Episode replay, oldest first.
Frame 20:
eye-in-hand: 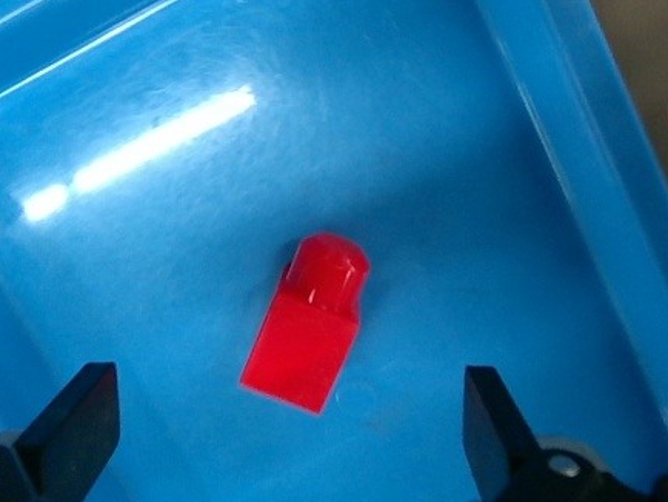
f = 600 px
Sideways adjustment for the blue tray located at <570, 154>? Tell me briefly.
Best guess: 9.9 cm to the right.

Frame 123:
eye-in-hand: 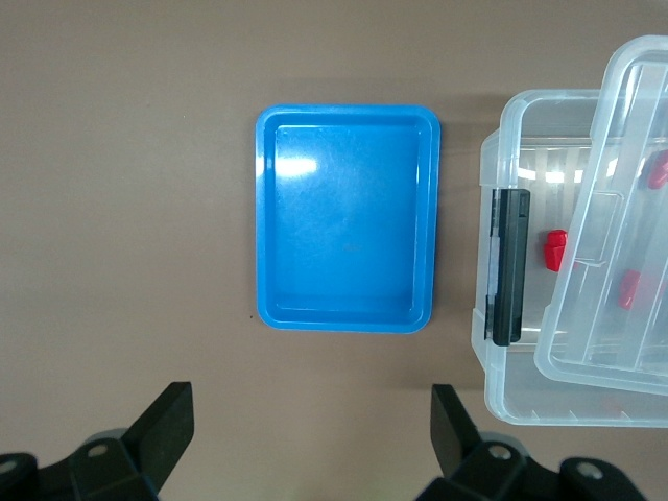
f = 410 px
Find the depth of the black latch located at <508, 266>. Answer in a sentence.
It's roughly 45.0 cm from the lens.

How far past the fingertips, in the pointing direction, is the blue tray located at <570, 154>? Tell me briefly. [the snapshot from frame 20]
6.0 cm from the fingertips.

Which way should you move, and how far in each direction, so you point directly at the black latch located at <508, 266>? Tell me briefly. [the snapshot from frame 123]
Roughly 20.1 cm to the right and 2.4 cm up.

